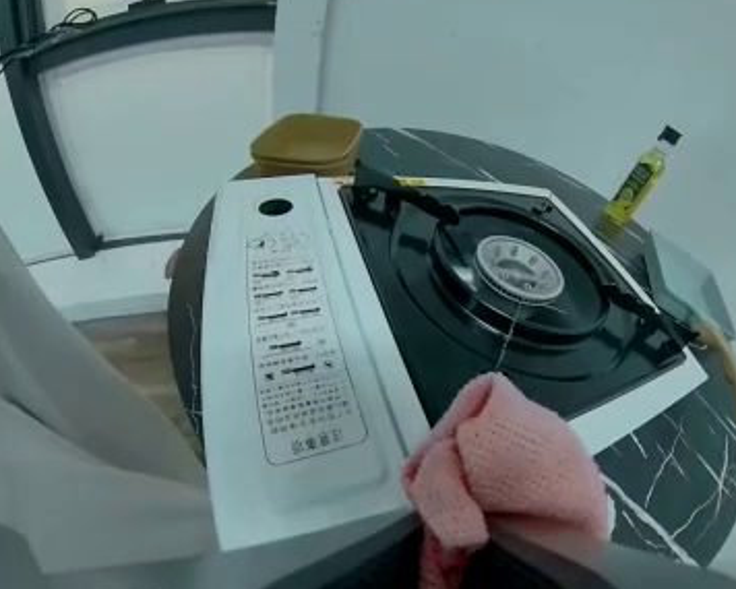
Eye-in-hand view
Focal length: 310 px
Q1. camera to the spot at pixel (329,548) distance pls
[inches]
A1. It's roughly 2.5 inches from the lens.

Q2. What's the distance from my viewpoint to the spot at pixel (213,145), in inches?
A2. Looks like 41.7 inches.

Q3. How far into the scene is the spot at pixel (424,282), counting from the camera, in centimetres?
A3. Roughly 18.3 centimetres.

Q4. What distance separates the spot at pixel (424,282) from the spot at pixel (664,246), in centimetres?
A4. Looks like 54.8 centimetres.

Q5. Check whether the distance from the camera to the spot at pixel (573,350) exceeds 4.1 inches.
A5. Yep.

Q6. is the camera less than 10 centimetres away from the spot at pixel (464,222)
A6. Nope.

